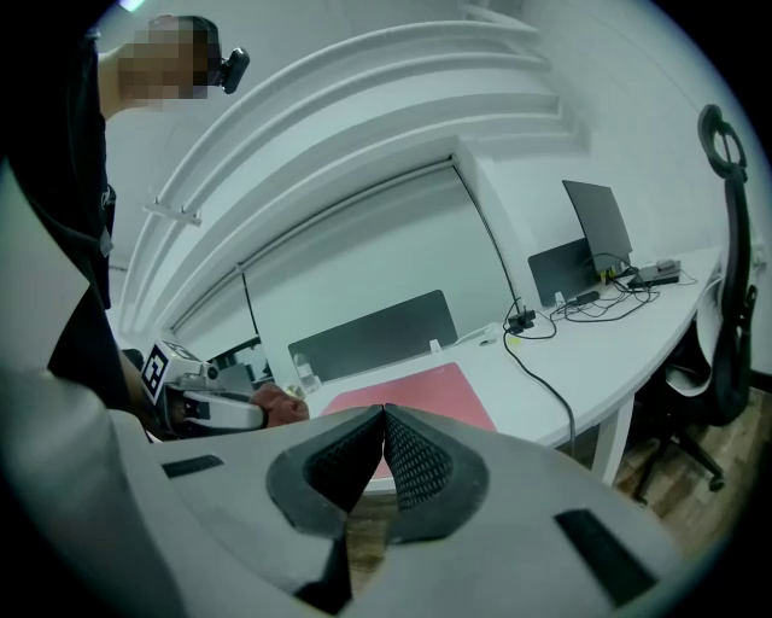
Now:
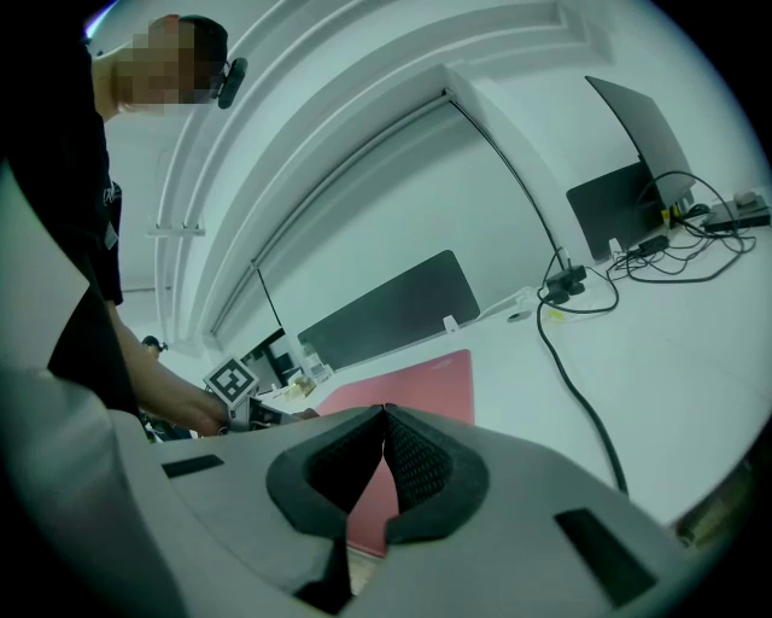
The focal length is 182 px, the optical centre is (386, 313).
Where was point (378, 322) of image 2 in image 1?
[373, 341]
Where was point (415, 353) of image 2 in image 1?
[406, 367]
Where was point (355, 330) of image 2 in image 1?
[350, 345]
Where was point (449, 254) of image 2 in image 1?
[439, 293]
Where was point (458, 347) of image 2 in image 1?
[445, 361]
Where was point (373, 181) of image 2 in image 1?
[377, 220]
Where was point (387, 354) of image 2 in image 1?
[378, 369]
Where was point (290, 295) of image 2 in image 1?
[275, 304]
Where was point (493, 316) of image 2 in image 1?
[468, 342]
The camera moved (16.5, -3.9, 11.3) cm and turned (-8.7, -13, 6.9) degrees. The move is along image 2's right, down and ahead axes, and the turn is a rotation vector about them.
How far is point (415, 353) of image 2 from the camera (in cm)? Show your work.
Match in image 1: (406, 367)
Lens distortion: small
Without the rotation = (406, 367) rotated by (8.7, 13, -6.9) degrees = (453, 335)
Disparity in x = 453 - 415 = 38 px
Pixels from centre = 453 - 386 = 67 px
Depth = (focal length × move right - pixels from centre × move ahead) / disparity = (182 × 16.5 - 67 × 11.3) / 38 = (3003 - 757.1) / 38 = 2245.9 / 38 = 59.1 cm
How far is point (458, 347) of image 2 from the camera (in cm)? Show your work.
Match in image 1: (445, 361)
Lens distortion: small
Without the rotation = (445, 361) rotated by (8.7, 13, -6.9) degrees = (497, 325)
Disparity in x = 497 - 458 = 39 px
Pixels from centre = 497 - 386 = 111 px
Depth = (focal length × move right - pixels from centre × move ahead) / disparity = (182 × 16.5 - 111 × 11.3) / 39 = (3003 - 1254.3) / 39 = 1748.7 / 39 = 44.8 cm
